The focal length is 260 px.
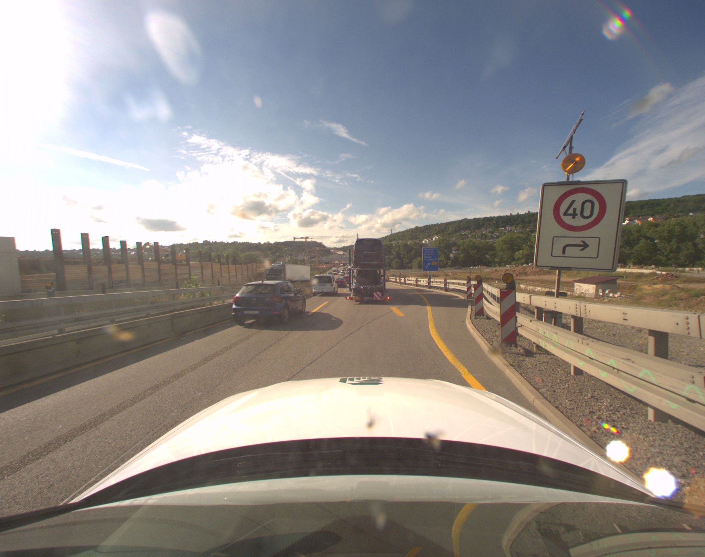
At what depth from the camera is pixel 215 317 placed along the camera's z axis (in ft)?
29.5

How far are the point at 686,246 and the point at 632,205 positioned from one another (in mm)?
959

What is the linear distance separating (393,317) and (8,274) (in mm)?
27353

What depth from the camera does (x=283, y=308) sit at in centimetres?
840

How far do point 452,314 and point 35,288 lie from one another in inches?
1177

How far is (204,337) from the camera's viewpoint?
6915 millimetres

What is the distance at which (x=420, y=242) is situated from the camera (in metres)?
33.7

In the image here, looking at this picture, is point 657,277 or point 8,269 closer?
point 8,269

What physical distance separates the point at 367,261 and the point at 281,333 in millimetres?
8958

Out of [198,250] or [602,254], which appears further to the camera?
[198,250]

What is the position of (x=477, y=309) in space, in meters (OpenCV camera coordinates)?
(4.20, 1.13, 9.22)

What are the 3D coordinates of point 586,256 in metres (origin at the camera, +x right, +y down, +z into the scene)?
(4.25, -0.38, 4.89)

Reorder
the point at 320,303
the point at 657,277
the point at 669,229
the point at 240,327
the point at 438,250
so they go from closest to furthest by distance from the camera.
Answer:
1. the point at 669,229
2. the point at 240,327
3. the point at 320,303
4. the point at 438,250
5. the point at 657,277

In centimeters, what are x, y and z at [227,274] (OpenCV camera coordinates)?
(-2457, -46, 4980)

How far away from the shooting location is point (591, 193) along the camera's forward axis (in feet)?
15.8

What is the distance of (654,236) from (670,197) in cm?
64

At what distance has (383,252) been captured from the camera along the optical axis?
1551 centimetres

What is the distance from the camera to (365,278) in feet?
51.5

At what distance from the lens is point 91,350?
494 cm

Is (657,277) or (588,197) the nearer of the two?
(588,197)

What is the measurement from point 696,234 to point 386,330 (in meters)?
5.98

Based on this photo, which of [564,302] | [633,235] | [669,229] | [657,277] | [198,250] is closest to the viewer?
[669,229]

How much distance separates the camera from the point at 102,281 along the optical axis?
2154 centimetres
